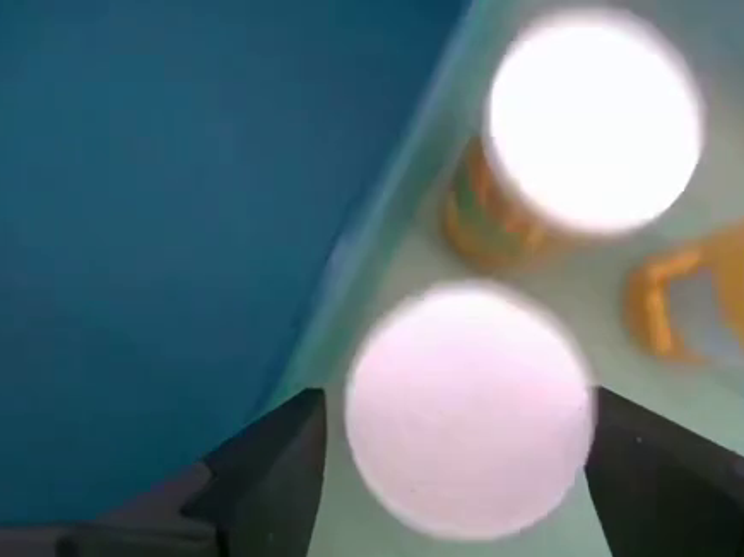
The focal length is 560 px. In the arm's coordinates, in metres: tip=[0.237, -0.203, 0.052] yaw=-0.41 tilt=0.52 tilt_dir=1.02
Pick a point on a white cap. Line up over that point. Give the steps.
White cap: pixel (469, 419)
Spot straight below the gripper: (445, 402)
Error right in the image ≈ -0.001 m
Error up in the image ≈ -0.002 m
Image right, in the arm's axes = (cos(yaw), sin(yaw)) = (cos(-0.41), sin(-0.41)) = (0.917, -0.399)
Image up, in the arm's axes = (-sin(yaw), cos(yaw)) = (0.399, 0.917)
Move = error right * image right + error up * image up = -0.001 * (0.917, -0.399) + (-0.002) * (0.399, 0.917) = (-0.002, -0.001) m
Goal = tip + move = (0.237, -0.203) + (-0.002, -0.001) = (0.235, -0.204) m
Distance to move = sqrt((-0.002)^2 + (-0.001)^2) = 0.002 m
Lined up to begin with (within 0.02 m)? 0.002 < 0.02, so yes
